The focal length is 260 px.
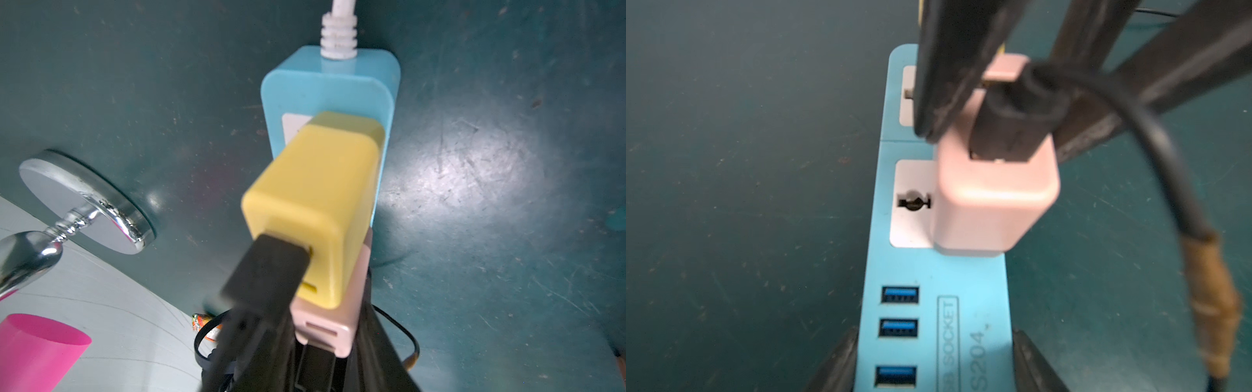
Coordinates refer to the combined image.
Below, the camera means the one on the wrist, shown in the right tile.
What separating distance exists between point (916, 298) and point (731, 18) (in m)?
0.246

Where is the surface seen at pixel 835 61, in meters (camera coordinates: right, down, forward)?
(-0.071, -0.086, 0.179)

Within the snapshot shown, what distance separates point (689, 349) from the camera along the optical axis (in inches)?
4.22

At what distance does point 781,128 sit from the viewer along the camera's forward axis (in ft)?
0.509

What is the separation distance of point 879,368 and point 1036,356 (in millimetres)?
48

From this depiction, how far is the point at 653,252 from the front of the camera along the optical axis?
12.4cm

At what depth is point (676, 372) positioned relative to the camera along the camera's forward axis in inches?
4.09

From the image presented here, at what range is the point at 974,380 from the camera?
80 millimetres

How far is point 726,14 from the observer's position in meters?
0.202

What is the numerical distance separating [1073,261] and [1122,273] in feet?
0.071

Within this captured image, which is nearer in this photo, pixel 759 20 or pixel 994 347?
pixel 994 347

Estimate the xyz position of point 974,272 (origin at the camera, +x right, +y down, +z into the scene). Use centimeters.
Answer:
(1.3, 2.5, 9.3)

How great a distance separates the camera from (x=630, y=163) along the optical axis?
5.68 inches

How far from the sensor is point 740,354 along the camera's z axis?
0.107m

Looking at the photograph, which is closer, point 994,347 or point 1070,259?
point 994,347

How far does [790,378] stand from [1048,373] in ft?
0.320

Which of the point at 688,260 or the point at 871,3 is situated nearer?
the point at 688,260

